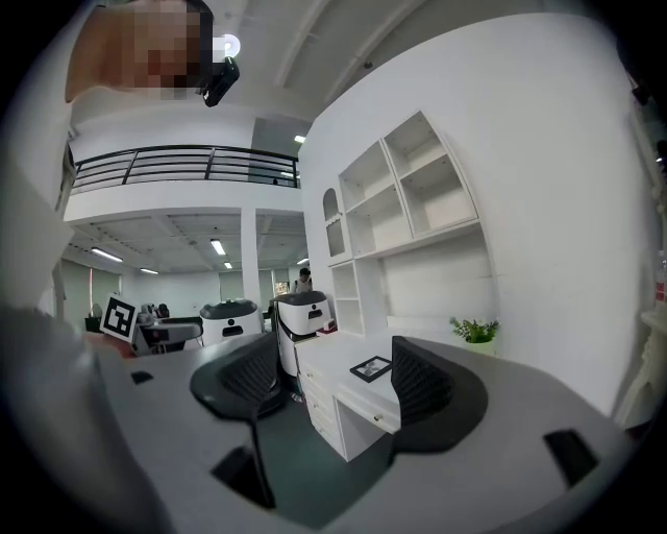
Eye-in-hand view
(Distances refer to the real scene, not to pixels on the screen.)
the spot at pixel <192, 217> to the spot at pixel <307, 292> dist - 2.54 meters
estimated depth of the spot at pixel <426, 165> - 0.58 meters
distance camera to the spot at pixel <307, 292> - 1.60 meters
